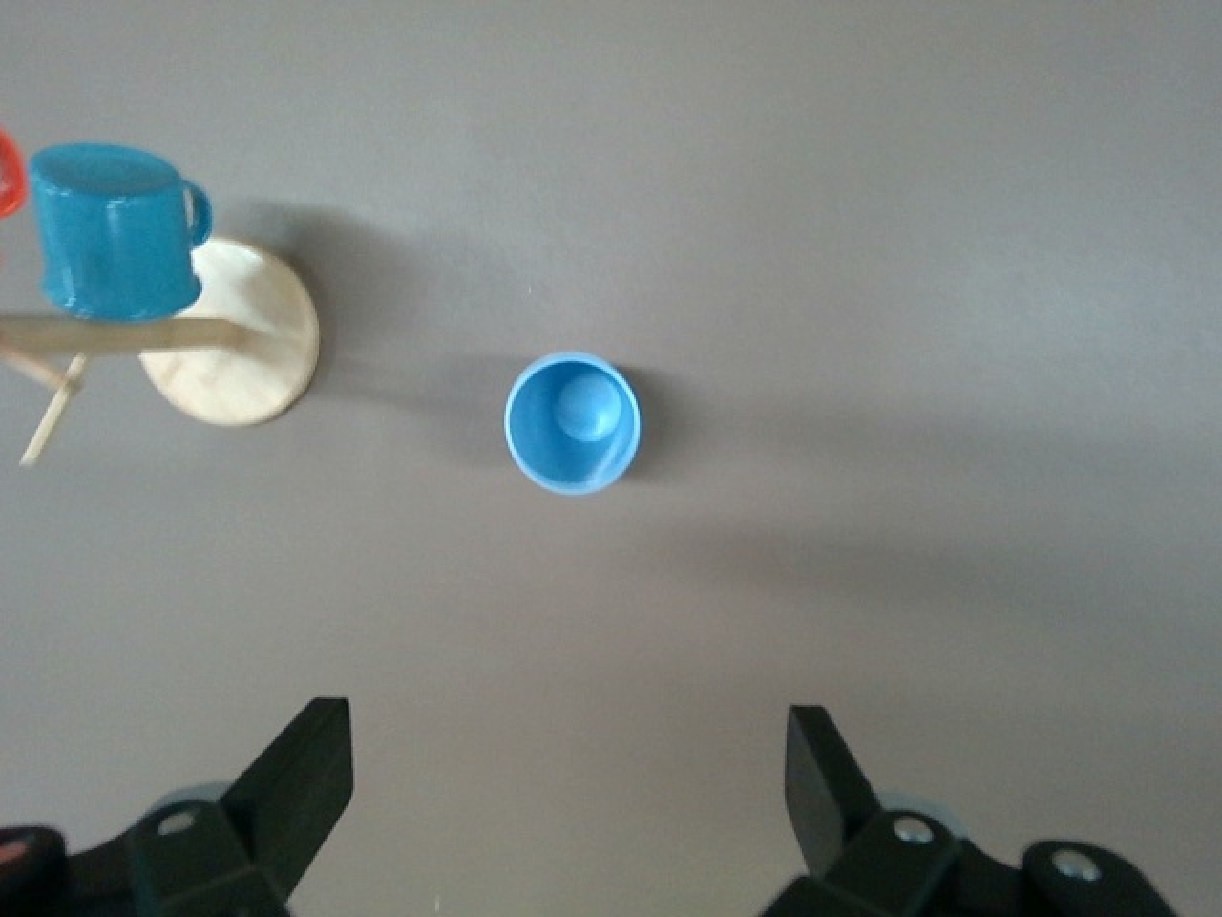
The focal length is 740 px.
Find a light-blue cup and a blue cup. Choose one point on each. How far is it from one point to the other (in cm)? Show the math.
Light-blue cup: at (569, 409), depth ≈ 52.5 cm
Blue cup: at (121, 218), depth ≈ 36.2 cm
Difference in the image plane ≈ 22.7 cm
Depth difference = 52.5 - 36.2 = 16.3 cm
Distance = sqrt(difference in the image plane^2 + depth difference^2) = sqrt(22.7^2 + 16.3^2) = 27.9 cm
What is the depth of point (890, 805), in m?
0.574
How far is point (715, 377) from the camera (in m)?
0.519
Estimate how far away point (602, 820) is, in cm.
58.9
